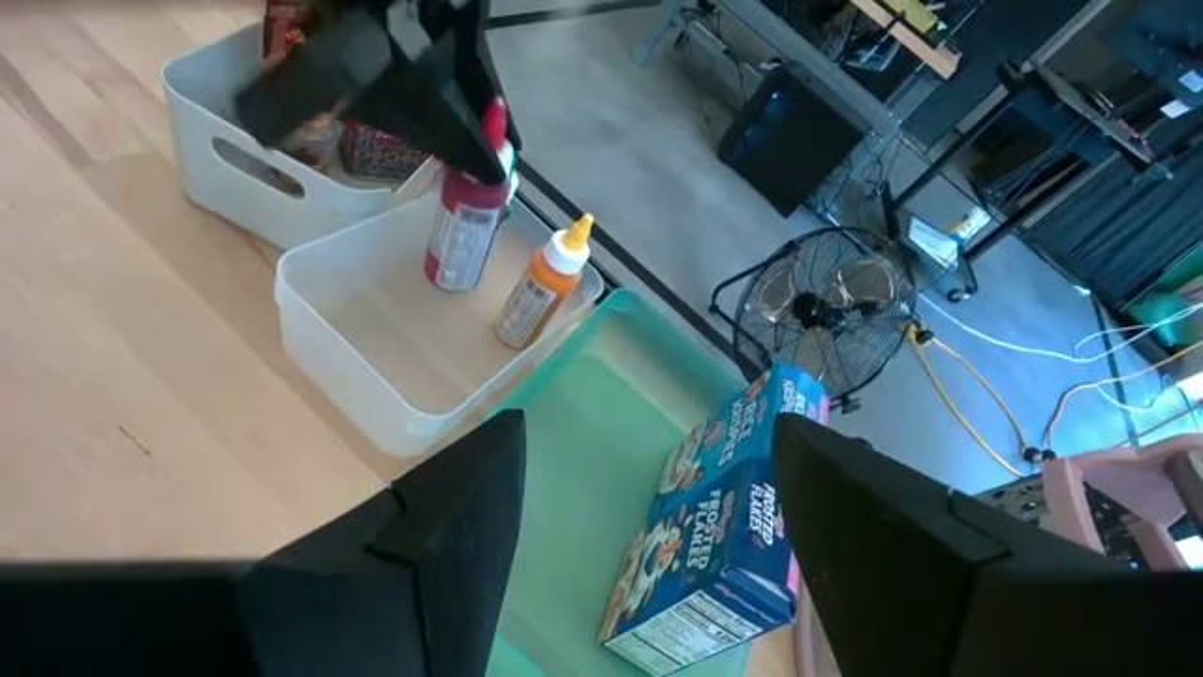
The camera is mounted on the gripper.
Q: From this photo, how wide is the bottle seen at [546, 288]? (Unit: mm)
A: approximately 32 millimetres
Q: How far into the scene is the green tray, counting from the camera? (Unit: mm)
A: approximately 482 millimetres
Q: what is distance of the blue cereal box seen at [703, 595] to the camera
(Unit: mm)
A: approximately 281 millimetres
